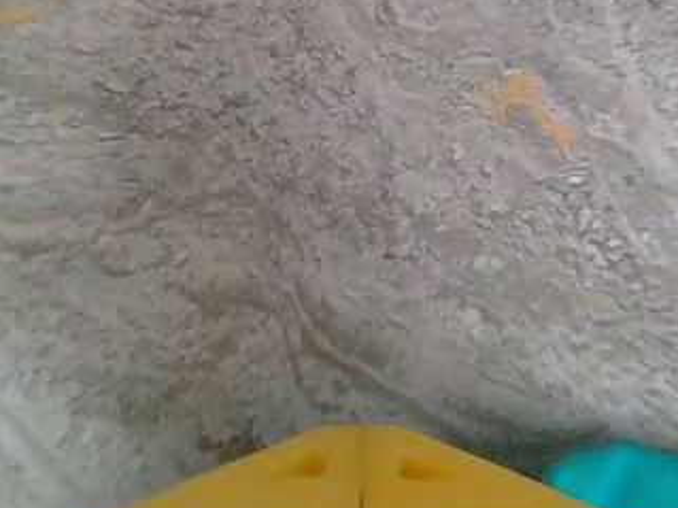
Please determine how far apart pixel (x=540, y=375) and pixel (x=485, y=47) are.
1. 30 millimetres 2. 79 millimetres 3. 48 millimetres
3.
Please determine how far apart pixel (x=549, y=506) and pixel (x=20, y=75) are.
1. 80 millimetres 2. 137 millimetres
1.
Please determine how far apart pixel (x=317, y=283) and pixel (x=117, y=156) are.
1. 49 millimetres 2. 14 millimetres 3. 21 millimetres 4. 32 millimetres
4.
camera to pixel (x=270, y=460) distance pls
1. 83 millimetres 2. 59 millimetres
1.
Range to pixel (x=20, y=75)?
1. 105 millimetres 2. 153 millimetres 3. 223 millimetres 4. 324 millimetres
1.
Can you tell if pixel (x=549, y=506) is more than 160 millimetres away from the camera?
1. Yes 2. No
2.
